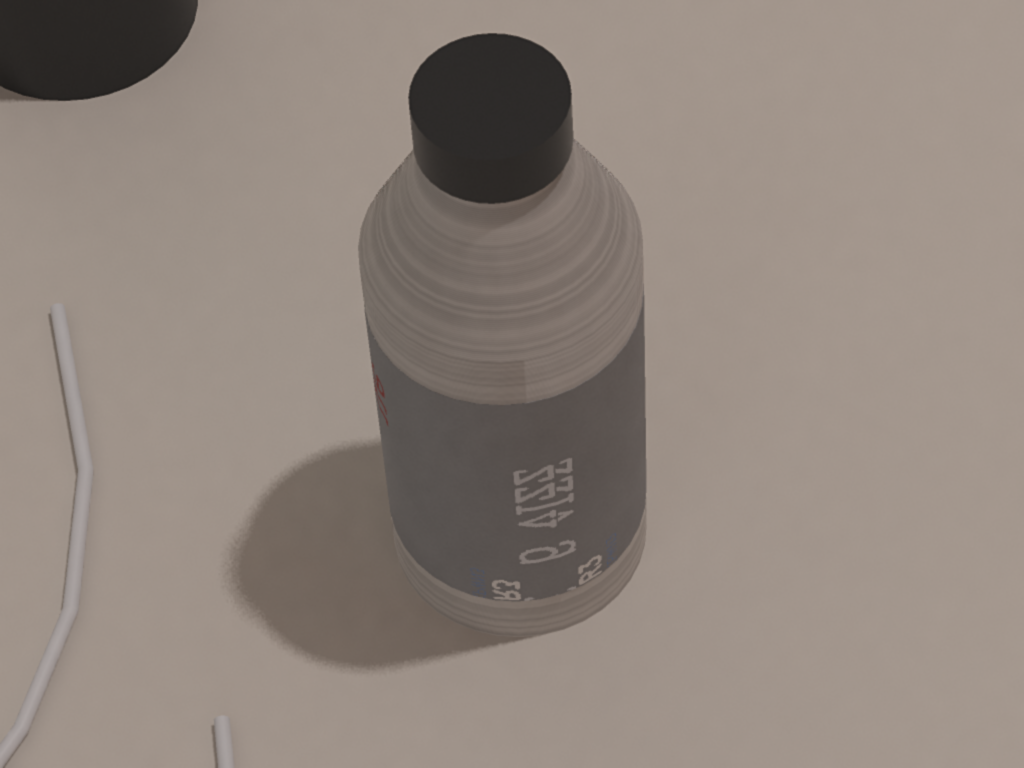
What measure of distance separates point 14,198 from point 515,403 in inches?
7.64

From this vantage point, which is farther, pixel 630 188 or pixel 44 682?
pixel 630 188

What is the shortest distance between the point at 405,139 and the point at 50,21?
0.088 m

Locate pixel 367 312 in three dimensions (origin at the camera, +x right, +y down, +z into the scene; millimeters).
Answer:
(-28, -14, 664)

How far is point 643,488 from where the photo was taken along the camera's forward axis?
72.0 cm

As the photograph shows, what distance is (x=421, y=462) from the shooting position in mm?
684

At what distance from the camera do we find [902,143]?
2.627 ft

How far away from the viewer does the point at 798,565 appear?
0.736 m

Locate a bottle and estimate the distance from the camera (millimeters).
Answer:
(507,347), 642 millimeters

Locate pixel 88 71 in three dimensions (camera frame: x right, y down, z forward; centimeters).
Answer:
(-10.1, -7.5, 81.0)

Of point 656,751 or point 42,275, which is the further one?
point 42,275

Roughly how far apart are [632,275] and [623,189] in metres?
0.020

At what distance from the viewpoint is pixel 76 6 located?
2.596 feet

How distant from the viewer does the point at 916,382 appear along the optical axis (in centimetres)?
76.2

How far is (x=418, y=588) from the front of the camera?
733mm

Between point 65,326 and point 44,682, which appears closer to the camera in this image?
point 44,682

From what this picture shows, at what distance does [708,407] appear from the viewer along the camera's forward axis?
2.495ft

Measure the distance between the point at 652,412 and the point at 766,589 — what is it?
0.052 meters
